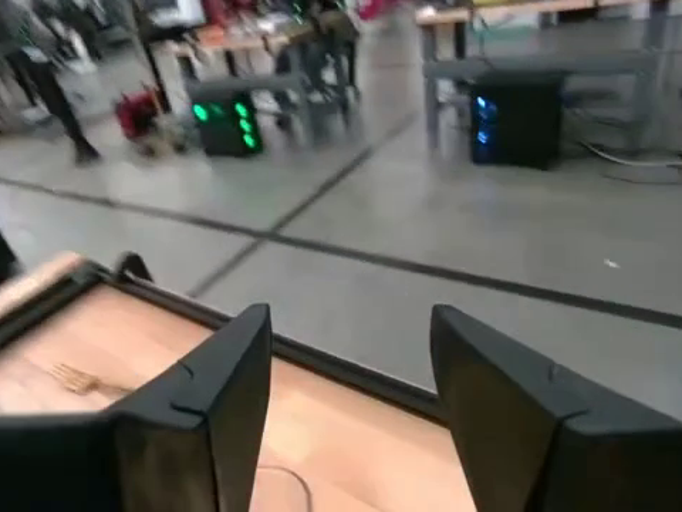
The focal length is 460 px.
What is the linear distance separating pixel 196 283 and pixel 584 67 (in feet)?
7.911

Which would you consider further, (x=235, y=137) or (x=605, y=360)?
(x=235, y=137)

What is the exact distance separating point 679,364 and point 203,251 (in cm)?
213.0

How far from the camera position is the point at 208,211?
2951mm

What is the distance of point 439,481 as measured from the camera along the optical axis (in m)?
0.400

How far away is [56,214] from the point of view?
3.267 metres

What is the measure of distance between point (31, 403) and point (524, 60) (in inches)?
119.04

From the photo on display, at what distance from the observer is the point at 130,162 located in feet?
12.930

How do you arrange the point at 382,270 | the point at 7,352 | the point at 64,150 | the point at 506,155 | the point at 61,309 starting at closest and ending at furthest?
the point at 7,352 < the point at 61,309 < the point at 382,270 < the point at 506,155 < the point at 64,150

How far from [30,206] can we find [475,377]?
4200mm

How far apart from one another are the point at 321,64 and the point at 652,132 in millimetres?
2185

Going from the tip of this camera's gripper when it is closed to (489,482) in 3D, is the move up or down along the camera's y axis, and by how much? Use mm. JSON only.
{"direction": "down", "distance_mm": 21}

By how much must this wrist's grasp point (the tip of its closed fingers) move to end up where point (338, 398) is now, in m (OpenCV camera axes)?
(-0.007, 0.133, 0.378)

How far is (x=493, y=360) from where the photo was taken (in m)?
0.079

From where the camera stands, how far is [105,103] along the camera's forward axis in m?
4.757

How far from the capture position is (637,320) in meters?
1.664

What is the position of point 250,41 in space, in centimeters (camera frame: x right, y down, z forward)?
(-61.7, -145.4, 308.6)

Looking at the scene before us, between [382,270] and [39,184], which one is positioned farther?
[39,184]

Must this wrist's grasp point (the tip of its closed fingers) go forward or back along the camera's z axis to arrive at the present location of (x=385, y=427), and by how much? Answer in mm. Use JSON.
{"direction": "forward", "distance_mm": 341}

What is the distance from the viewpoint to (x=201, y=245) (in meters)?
2.587

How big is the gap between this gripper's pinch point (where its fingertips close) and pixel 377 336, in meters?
1.711

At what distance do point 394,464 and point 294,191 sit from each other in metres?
2.682

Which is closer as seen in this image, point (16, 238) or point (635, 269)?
point (635, 269)

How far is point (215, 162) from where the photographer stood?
12.047 ft

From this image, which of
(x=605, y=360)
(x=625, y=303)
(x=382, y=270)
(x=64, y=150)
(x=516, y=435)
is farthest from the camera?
(x=64, y=150)

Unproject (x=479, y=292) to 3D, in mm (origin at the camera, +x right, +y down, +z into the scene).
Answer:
(562, 149, 1916)

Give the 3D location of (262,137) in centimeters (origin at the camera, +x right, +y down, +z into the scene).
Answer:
(-66.4, -98.9, 380.4)
